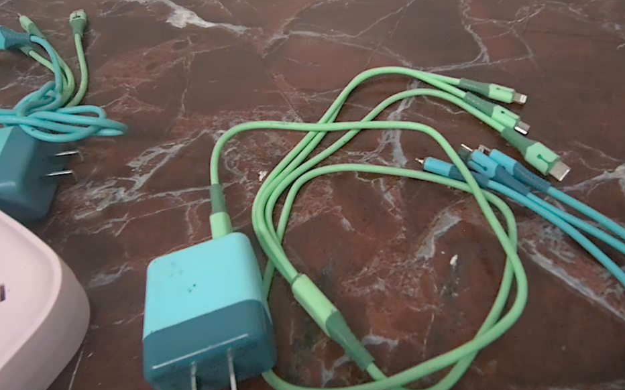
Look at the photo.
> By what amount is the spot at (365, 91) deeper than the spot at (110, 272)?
Approximately 6.5 cm.
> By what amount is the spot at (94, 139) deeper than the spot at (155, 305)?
Approximately 9.6 cm.
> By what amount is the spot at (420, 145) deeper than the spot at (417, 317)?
Approximately 5.8 cm.
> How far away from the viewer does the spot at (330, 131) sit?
Approximately 24.3 cm.
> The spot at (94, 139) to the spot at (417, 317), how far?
Approximately 19.6 cm.
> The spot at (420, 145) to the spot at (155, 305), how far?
Approximately 15.0 cm.
